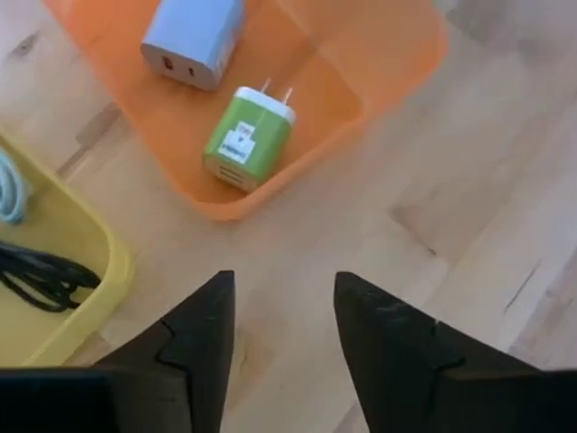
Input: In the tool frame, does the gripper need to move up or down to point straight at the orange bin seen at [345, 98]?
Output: up
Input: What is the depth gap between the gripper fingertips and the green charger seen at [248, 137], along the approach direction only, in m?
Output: 0.081 metres
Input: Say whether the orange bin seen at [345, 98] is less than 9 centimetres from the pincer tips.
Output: no
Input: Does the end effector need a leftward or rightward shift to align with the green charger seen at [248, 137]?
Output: left
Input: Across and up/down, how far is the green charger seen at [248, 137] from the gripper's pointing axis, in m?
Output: left 0.012 metres, then up 0.030 metres
